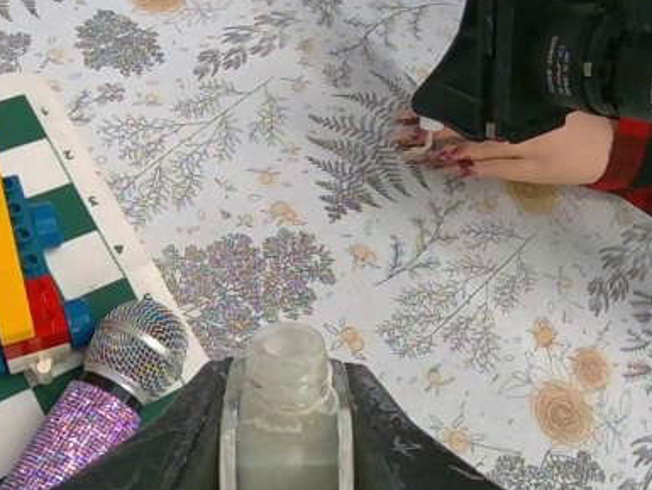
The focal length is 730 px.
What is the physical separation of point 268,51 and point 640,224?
1.020 ft

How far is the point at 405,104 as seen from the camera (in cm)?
56.0

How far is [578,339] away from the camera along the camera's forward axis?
1.619ft

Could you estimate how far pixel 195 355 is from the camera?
1.360ft

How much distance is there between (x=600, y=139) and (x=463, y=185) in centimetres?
10.2

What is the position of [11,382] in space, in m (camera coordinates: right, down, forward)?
(-0.168, 0.073, 0.377)

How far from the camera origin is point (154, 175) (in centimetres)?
46.8

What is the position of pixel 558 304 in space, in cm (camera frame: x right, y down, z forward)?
(15.9, 4.1, 50.5)

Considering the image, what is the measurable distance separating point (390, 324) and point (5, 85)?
0.292 meters

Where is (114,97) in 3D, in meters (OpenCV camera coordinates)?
(-0.143, -0.099, 0.491)

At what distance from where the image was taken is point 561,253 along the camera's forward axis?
1.734ft

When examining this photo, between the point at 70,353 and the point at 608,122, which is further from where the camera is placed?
the point at 608,122

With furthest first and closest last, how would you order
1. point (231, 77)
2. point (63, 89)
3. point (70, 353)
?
1. point (231, 77)
2. point (63, 89)
3. point (70, 353)

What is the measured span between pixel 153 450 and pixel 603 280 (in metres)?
0.485

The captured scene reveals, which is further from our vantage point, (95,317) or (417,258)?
(417,258)

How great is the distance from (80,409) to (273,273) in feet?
0.510

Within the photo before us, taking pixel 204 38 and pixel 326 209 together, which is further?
pixel 204 38

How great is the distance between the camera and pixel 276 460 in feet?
0.359

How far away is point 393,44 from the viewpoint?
58.9 cm

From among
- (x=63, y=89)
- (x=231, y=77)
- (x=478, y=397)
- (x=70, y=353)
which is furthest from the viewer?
(x=231, y=77)

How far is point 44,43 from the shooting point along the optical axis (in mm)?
497

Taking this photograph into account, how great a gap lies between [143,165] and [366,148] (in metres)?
0.159

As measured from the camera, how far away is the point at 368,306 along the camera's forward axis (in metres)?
0.462
